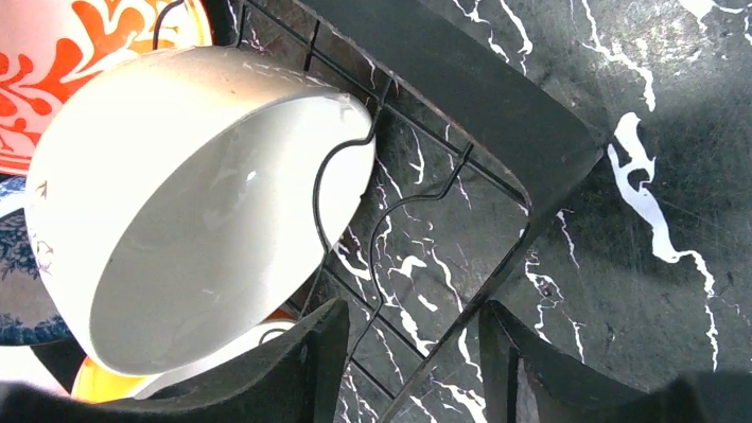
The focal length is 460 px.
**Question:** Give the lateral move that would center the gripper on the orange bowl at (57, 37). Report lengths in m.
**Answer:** left by 0.166 metres

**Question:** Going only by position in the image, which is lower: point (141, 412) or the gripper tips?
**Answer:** point (141, 412)

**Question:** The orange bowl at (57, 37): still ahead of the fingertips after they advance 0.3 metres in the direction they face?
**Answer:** nope

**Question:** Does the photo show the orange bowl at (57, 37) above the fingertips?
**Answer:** yep

